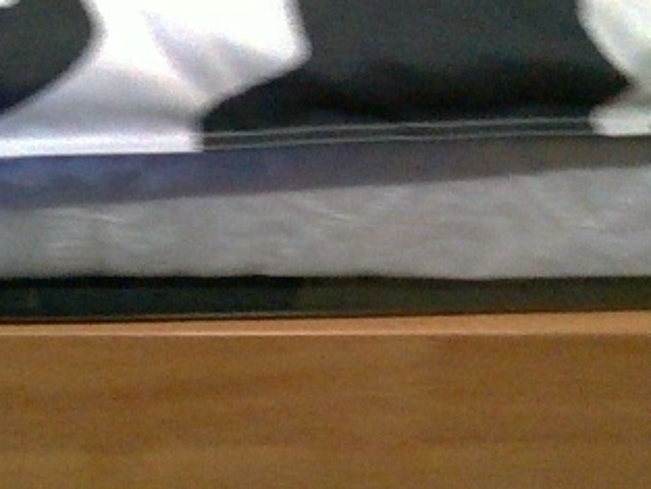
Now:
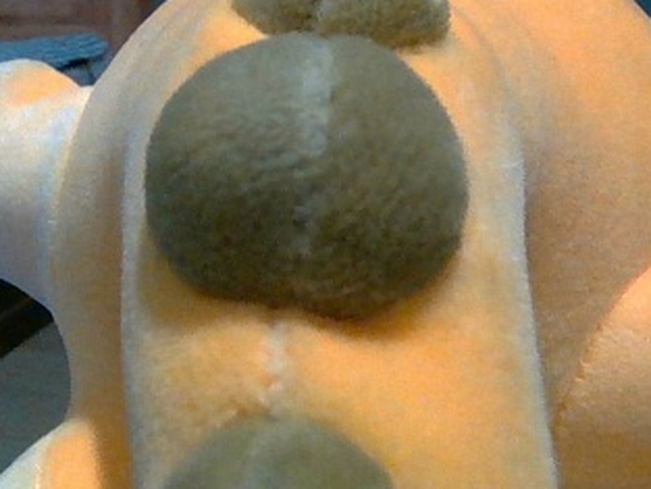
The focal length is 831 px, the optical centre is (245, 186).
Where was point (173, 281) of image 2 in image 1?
moved
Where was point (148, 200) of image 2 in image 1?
moved
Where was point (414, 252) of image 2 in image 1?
moved
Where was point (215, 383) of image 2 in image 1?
moved
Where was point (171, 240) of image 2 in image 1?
moved
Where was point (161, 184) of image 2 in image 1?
moved
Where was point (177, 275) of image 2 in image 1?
moved
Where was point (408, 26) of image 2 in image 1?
moved
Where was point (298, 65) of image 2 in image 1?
moved
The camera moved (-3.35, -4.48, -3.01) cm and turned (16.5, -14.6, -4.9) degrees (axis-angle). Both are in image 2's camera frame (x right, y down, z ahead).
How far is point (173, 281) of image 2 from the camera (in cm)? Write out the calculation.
In image 1: it moved, so can't triangulate
Depth by eye ≈ 6.6 cm
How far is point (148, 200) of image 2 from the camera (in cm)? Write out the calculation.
In image 1: it moved, so can't triangulate
Depth by eye ≈ 6.6 cm
